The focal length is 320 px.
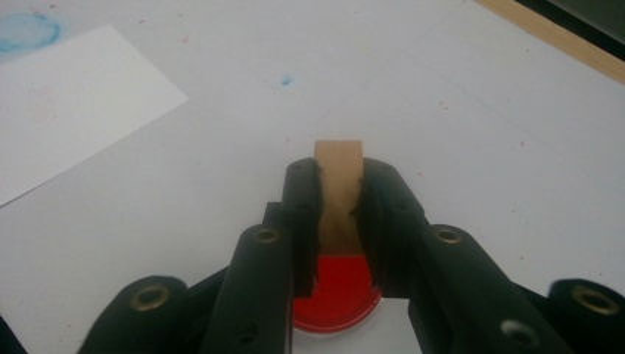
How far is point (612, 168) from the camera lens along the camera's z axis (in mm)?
278

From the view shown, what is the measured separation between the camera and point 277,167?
0.736 feet

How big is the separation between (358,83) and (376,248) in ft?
0.73

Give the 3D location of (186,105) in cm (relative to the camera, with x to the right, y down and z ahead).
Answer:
(-9.3, -5.3, 23.8)

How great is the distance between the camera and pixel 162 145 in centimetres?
21.8

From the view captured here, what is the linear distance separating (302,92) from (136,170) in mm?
137

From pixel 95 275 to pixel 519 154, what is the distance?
317 mm

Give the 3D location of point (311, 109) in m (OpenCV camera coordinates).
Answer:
(0.000, -0.053, 0.255)

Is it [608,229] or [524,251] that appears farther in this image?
[608,229]

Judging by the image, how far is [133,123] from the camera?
22.3 centimetres

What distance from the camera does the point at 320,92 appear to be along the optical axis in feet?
0.87

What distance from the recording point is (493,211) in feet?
0.77

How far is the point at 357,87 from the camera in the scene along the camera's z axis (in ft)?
0.91

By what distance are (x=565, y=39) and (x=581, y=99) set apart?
0.409ft

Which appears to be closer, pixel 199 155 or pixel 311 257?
pixel 311 257

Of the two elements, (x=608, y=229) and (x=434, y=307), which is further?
(x=608, y=229)

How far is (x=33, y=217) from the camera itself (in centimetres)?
18.2
